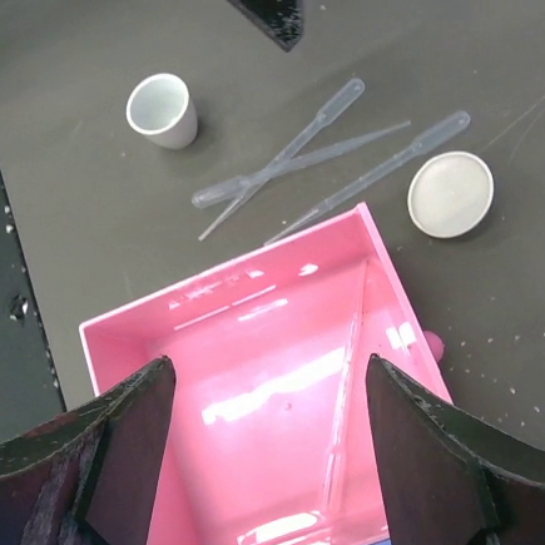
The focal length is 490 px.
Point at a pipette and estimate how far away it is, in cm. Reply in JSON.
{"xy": [439, 134], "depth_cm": 32.1}
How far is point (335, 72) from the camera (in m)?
0.348
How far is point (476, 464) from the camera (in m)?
0.075
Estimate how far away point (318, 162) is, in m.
0.336
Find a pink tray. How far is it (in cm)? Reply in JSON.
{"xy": [269, 489], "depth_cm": 29.4}
